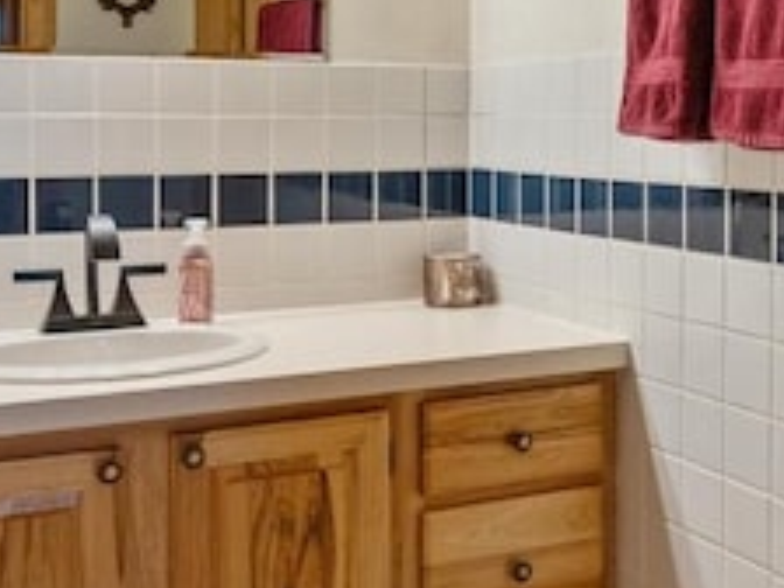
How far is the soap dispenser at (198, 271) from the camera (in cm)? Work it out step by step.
Opposite edges: (196, 216), (195, 324)
Physical size ≈ 18.8 cm
Size in pixels = sqrt((196 - 195)^2 + (324 - 216)^2) = 108 px
Focal length ≈ 1290 px
Depth = focal length * physical size / size in pixels = 1290 * 18.8 / 108 = 224.6 cm
